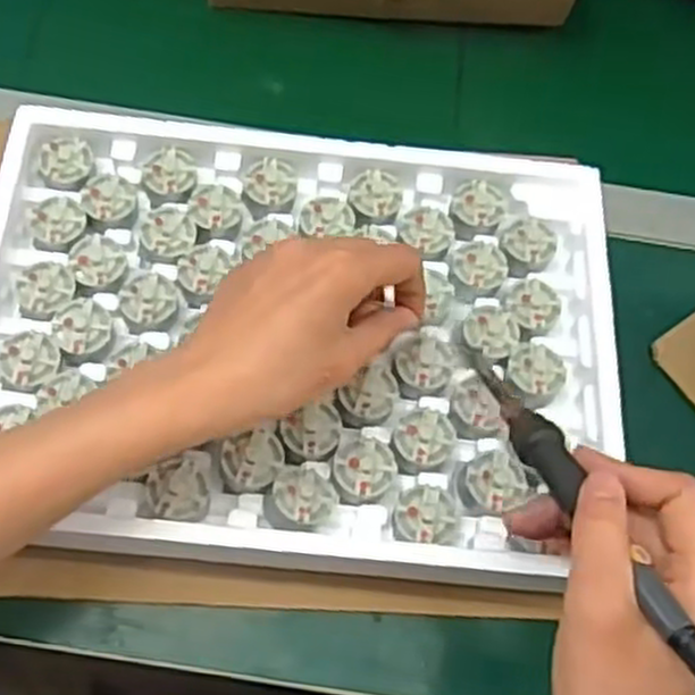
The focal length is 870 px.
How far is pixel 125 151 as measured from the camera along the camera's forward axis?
51.0cm

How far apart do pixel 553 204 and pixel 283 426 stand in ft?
0.707

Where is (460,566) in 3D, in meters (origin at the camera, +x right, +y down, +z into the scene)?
(0.055, 0.106, 0.427)

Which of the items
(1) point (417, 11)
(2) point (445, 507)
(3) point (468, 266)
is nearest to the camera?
(2) point (445, 507)

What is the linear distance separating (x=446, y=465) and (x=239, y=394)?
13.9cm

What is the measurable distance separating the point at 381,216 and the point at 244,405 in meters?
0.181

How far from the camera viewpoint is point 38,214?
483 mm

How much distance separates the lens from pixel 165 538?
0.421 metres

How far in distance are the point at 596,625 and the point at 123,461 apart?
7.93 inches

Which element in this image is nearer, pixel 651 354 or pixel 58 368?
pixel 58 368

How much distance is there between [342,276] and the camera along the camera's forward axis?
1.283ft

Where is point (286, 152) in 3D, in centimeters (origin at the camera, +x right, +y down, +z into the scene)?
(-3.6, -11.6, 51.8)

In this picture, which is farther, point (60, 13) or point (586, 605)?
point (60, 13)

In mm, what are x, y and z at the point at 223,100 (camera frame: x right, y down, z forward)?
(-101, -201, 705)

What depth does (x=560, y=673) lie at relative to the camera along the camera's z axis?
0.357 meters

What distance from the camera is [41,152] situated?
0.503 m

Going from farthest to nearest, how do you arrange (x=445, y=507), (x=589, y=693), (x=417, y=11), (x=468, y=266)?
(x=417, y=11), (x=468, y=266), (x=445, y=507), (x=589, y=693)

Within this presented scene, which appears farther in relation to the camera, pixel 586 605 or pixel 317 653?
pixel 317 653

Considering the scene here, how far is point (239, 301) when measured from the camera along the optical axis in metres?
0.399

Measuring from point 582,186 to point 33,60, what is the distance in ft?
1.421

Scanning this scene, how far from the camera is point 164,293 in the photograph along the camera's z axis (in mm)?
471

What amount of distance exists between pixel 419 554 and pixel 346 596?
0.053 metres

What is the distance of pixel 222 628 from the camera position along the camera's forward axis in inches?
17.52
